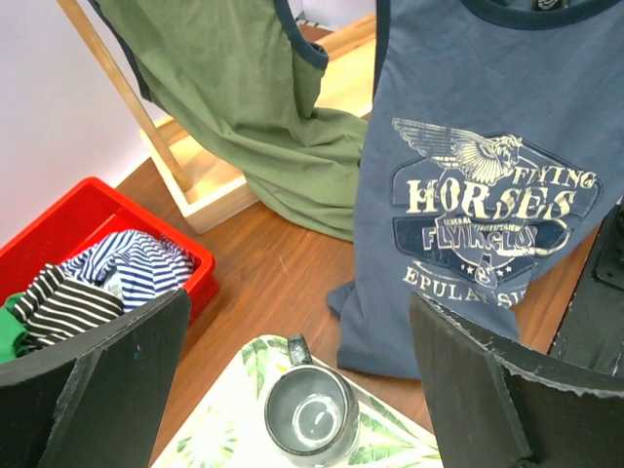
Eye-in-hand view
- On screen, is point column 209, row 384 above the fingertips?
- no
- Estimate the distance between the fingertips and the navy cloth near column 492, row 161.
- roughly 32.2 cm
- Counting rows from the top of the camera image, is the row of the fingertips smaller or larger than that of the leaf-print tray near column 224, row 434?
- smaller
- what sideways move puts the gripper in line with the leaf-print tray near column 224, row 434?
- 9.8 cm to the left
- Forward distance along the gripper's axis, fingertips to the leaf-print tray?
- roughly 3.9 cm
